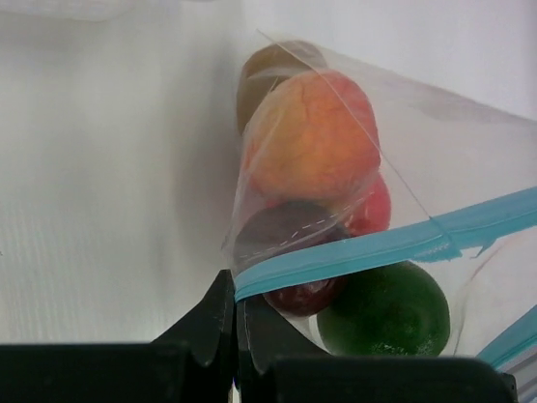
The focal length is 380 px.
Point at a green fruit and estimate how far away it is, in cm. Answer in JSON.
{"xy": [389, 310], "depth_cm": 16.0}
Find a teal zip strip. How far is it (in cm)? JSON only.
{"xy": [321, 260], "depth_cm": 12.5}
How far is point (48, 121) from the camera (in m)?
0.206
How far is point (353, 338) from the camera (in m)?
0.166
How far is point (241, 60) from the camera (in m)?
0.268
